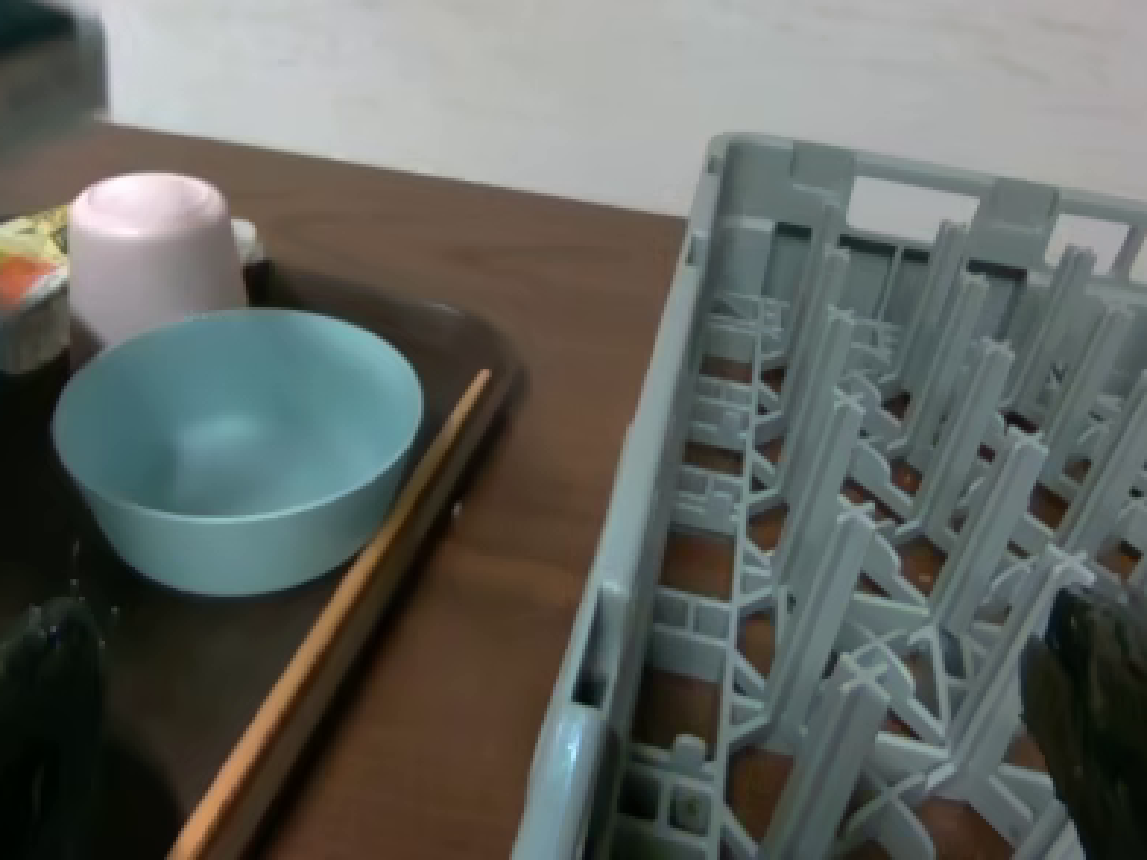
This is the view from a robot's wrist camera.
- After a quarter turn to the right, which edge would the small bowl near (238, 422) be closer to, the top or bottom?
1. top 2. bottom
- 1.
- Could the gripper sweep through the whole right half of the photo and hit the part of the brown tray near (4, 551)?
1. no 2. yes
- 1.
